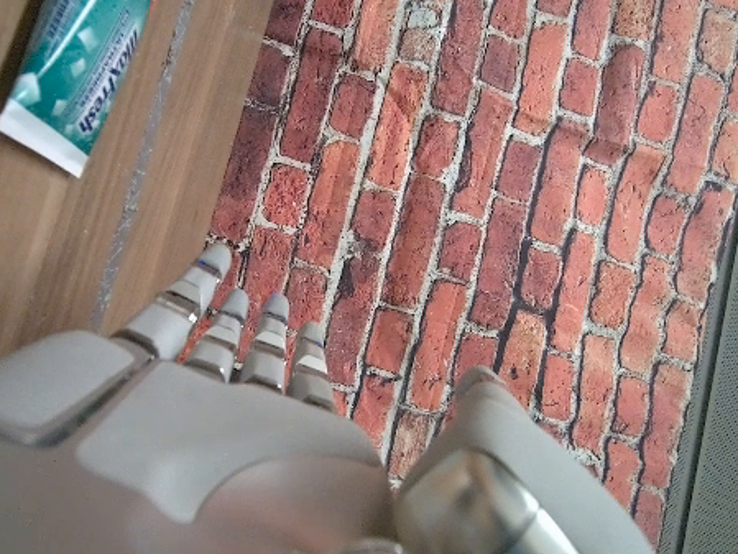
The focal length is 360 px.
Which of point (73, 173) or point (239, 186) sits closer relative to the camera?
point (73, 173)

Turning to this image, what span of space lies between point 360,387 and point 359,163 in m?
0.310

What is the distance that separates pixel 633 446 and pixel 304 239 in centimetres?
60.6

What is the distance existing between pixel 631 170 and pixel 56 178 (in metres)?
0.768

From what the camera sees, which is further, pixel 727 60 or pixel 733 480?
pixel 733 480

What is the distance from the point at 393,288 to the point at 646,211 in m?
0.438

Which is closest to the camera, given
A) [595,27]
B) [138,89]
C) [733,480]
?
[138,89]

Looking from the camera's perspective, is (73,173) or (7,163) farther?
(73,173)

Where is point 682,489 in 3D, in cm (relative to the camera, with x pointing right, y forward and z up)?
(98.4, 131.1, -63.0)

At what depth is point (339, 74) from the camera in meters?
0.557

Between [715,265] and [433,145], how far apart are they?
0.514 m

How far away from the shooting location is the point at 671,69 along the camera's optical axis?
684 millimetres

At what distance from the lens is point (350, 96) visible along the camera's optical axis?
1.838 ft

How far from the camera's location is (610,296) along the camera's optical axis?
0.651 metres

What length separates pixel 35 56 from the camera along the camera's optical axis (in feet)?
0.387

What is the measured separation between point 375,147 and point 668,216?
0.494 m

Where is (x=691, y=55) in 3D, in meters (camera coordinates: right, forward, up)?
(0.506, 0.691, 0.327)

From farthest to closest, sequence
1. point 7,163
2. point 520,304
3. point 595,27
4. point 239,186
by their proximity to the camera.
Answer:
point 595,27
point 520,304
point 239,186
point 7,163

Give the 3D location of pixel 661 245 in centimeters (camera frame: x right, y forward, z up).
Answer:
(46.6, 68.0, 4.5)

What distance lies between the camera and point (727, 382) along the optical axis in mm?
1304

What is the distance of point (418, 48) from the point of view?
0.588 metres

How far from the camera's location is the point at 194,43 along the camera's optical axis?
28.3cm

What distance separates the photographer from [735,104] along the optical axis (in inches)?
27.62
